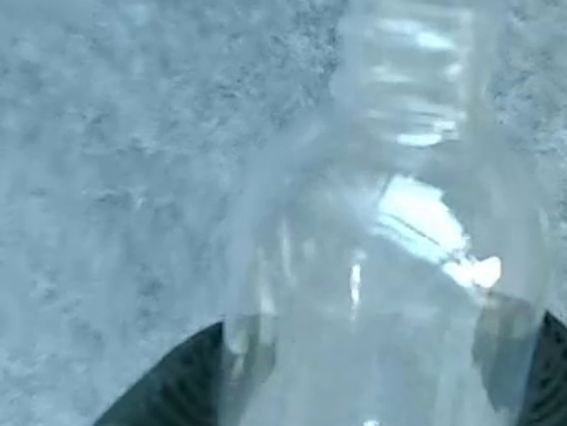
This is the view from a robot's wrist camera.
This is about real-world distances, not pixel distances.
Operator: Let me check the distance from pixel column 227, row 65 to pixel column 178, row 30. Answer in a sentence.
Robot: Measured point to point, pixel column 227, row 65 and pixel column 178, row 30 are 1.8 centimeters apart.
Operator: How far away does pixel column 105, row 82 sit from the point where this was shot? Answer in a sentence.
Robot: In camera coordinates, pixel column 105, row 82 has a depth of 23.6 centimeters.
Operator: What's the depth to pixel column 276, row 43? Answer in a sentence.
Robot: From the viewpoint of this photo, pixel column 276, row 43 is 22.6 centimeters away.
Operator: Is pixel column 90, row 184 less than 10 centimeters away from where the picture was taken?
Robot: No
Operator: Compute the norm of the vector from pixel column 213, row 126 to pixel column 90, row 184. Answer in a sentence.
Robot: distance from pixel column 213, row 126 to pixel column 90, row 184 is roughly 4.3 centimeters
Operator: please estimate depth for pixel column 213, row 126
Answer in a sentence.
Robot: In camera coordinates, pixel column 213, row 126 has a depth of 23.4 centimeters.
